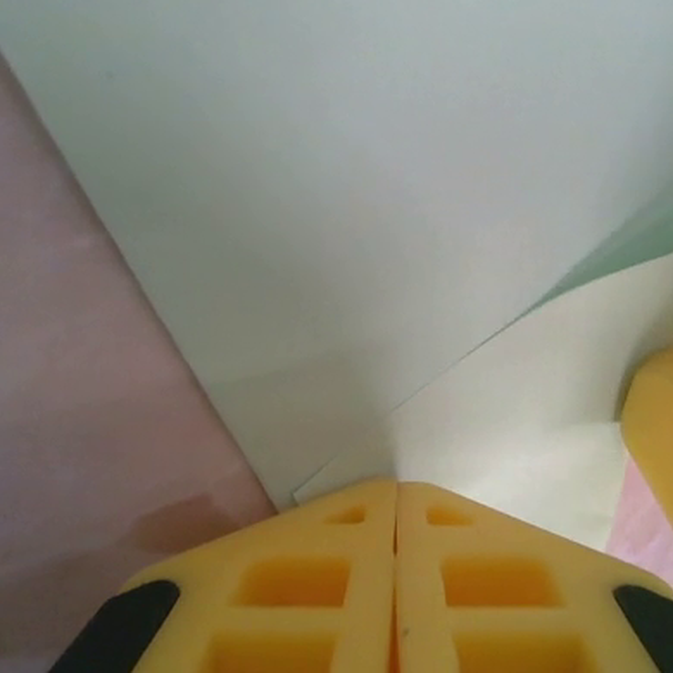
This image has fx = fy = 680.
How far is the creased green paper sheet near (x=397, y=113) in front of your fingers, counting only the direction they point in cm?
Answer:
1.0 centimeters.
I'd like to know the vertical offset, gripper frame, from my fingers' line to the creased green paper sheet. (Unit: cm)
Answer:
Up by 5.3 centimeters.
